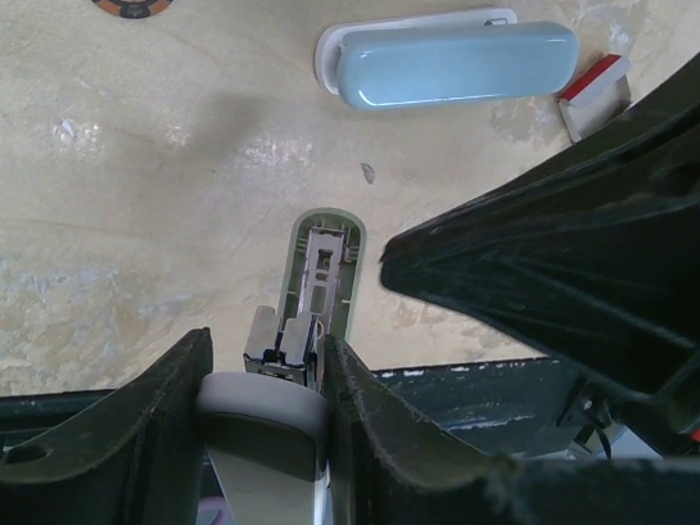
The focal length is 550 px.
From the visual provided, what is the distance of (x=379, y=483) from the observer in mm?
64

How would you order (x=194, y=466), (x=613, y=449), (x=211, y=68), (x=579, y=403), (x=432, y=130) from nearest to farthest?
(x=194, y=466) < (x=211, y=68) < (x=432, y=130) < (x=579, y=403) < (x=613, y=449)

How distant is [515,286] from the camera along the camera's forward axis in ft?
0.51

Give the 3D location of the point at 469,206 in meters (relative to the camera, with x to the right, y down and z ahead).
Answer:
(0.033, -0.016, 0.157)

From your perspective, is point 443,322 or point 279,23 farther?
point 443,322

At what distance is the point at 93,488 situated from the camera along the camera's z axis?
0.06m

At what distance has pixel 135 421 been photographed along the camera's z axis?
8.3 centimetres

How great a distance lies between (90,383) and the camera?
0.28m

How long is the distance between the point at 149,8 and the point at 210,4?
0.02 metres

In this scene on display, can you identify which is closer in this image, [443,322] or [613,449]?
[443,322]

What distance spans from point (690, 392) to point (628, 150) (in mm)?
61

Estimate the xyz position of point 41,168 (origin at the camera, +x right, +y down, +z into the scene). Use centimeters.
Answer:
(-12.5, -3.8, 21.2)

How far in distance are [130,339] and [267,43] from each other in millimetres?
162

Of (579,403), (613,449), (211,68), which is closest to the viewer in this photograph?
(211,68)

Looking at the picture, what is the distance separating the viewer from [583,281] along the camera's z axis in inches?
5.74

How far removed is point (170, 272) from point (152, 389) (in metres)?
0.18

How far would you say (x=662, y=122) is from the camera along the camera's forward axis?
0.426ft

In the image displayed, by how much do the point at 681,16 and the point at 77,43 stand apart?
33.5 cm

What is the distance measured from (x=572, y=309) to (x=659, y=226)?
1.30 inches

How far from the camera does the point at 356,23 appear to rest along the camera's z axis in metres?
0.24

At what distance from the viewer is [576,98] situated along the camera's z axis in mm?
319

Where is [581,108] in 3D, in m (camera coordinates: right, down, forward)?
(0.133, -0.090, 0.331)

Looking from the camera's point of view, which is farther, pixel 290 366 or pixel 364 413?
pixel 290 366
